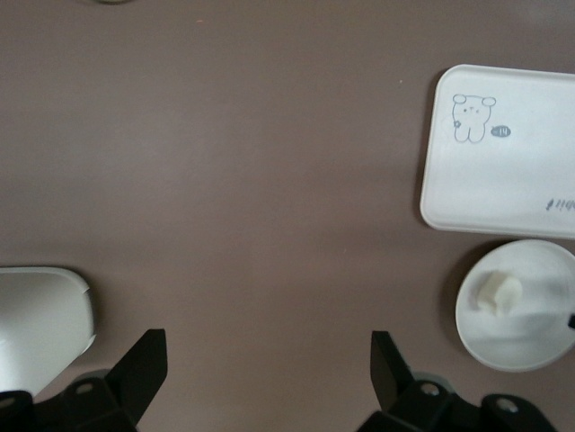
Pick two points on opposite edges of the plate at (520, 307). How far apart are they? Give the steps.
Physical size ≈ 20.2 cm
Opposite edges: (514, 242), (514, 372)
Size in the image = 372 - 242 = 130 px
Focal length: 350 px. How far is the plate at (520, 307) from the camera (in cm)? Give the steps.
Depth = focal length × physical size / size in the image = 350 × 20.2 / 130 = 54.4 cm
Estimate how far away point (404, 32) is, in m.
0.457
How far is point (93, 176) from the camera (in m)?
0.481
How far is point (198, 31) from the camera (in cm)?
45.2
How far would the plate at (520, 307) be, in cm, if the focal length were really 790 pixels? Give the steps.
Depth = focal length × physical size / size in the image = 790 × 20.2 / 130 = 122.8 cm
